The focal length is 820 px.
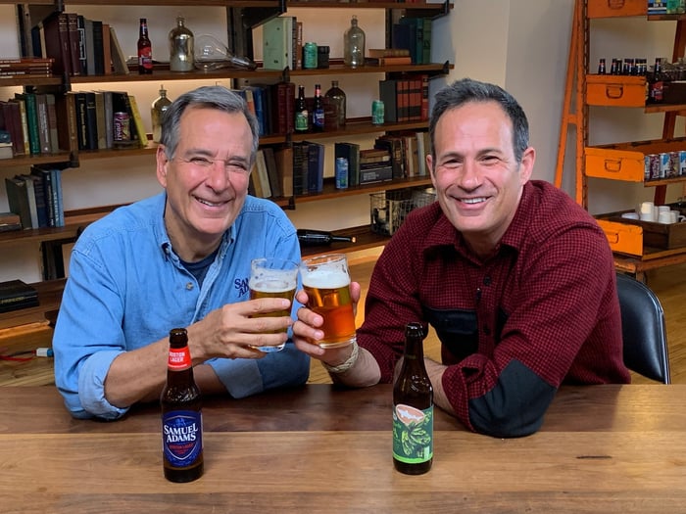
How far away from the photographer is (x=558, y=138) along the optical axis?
212 inches

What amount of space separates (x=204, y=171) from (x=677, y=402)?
1.04 m

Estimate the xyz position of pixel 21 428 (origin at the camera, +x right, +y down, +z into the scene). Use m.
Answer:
(-0.57, 0.31, 1.46)

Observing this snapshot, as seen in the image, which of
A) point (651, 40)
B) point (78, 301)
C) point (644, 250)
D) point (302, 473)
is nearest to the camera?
point (302, 473)

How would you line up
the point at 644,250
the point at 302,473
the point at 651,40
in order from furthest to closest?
the point at 651,40 > the point at 644,250 > the point at 302,473

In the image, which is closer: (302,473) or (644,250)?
(302,473)

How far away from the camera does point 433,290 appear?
188 centimetres

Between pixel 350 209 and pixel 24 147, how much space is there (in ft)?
7.54

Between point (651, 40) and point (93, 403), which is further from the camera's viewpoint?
point (651, 40)

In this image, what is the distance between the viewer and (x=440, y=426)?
58.4 inches

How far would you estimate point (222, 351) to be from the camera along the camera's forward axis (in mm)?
1429

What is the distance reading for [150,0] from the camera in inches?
160

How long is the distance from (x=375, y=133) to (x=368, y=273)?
99cm

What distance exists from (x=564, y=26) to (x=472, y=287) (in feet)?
12.8

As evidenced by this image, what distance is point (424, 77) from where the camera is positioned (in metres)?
5.35

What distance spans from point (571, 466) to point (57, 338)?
3.22 feet

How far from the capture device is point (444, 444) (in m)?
1.40

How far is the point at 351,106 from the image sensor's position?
17.9 feet

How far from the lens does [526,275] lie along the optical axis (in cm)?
172

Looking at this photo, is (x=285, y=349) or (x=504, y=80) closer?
(x=285, y=349)

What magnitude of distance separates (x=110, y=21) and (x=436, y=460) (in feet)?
12.2

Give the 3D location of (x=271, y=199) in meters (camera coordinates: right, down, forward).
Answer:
(-0.41, -0.34, 4.76)

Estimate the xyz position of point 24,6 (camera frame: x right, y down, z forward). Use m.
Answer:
(-1.59, -1.25, 4.08)
